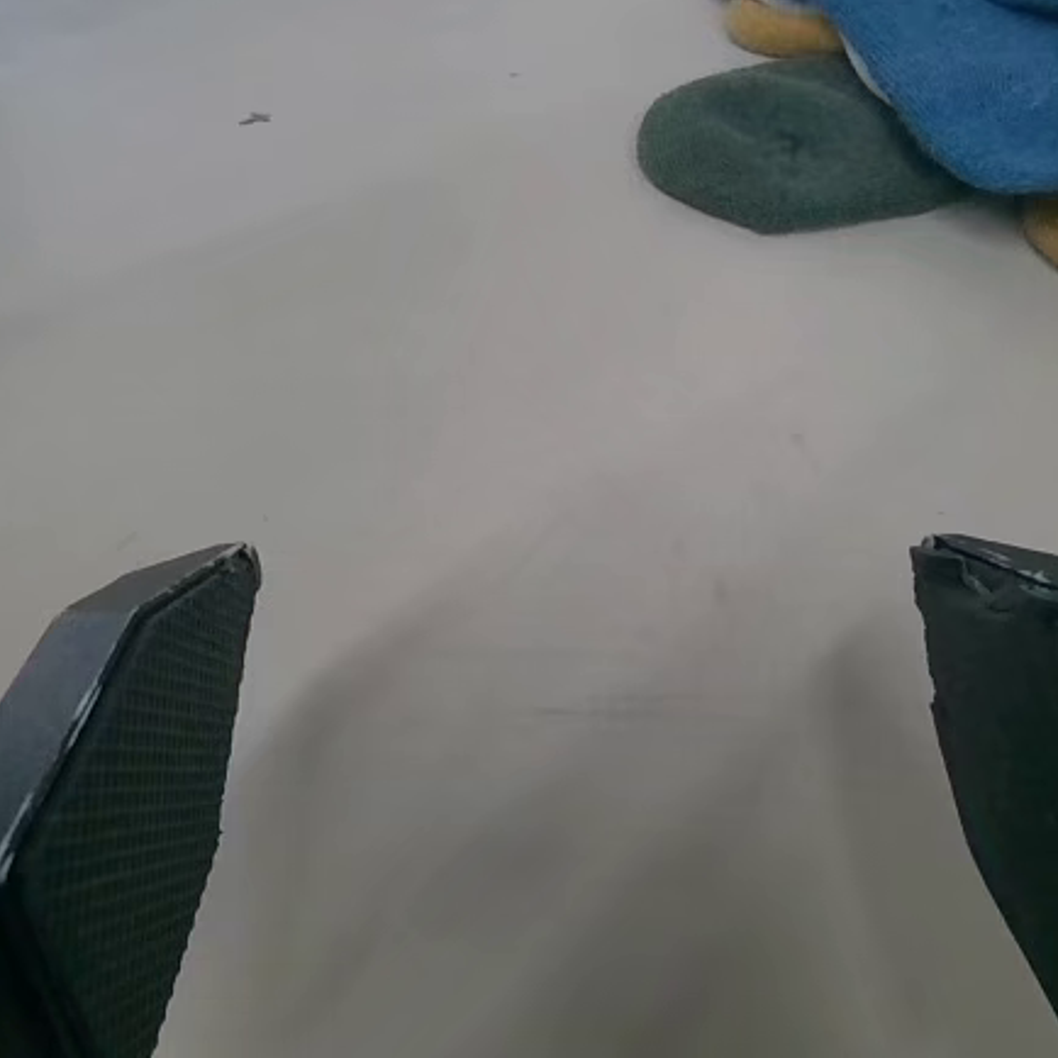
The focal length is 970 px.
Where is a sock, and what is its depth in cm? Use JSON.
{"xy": [776, 145], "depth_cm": 23.4}
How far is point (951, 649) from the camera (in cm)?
9.1
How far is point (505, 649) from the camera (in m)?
0.141
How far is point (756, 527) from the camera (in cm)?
15.5
